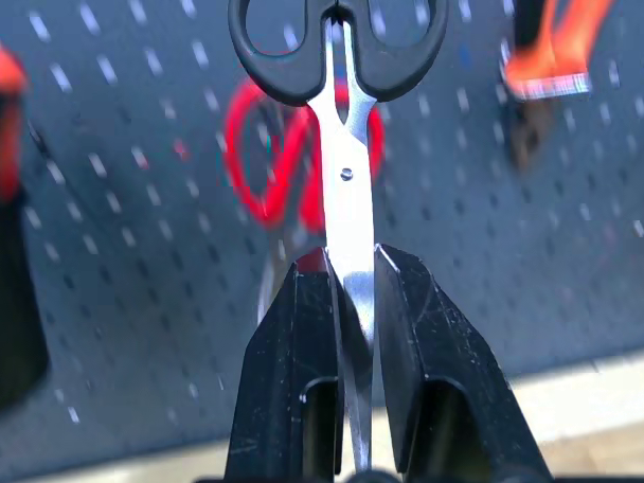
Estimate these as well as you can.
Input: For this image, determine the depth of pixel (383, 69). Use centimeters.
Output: 11 centimetres
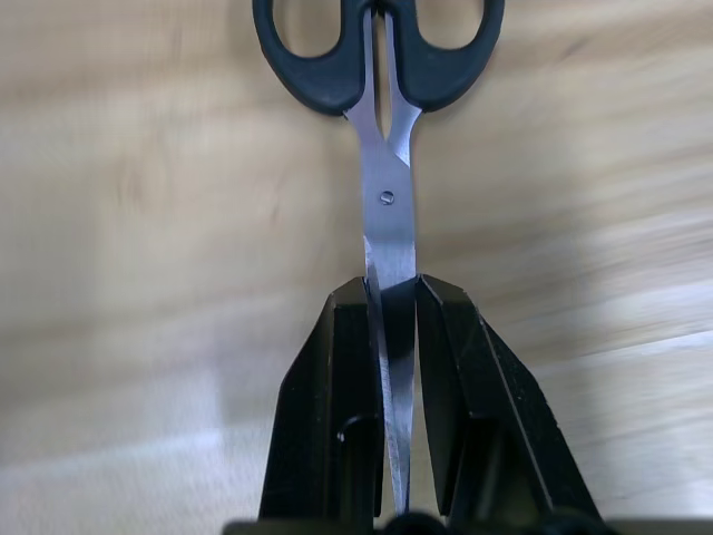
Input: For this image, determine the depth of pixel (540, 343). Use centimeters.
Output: 12 centimetres
